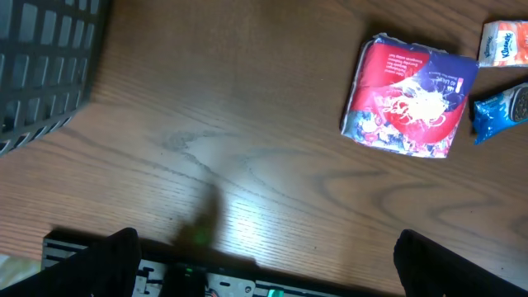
How far does the hand have to reach forward to get level with the blue Oreo pack?
1) 0.51 m 2) 0.26 m 3) 0.97 m 4) 1.87 m
Answer: 2
how much left or right till im lined up with the blue Oreo pack
1) left: 0.31 m 2) right: 0.31 m
Answer: 2
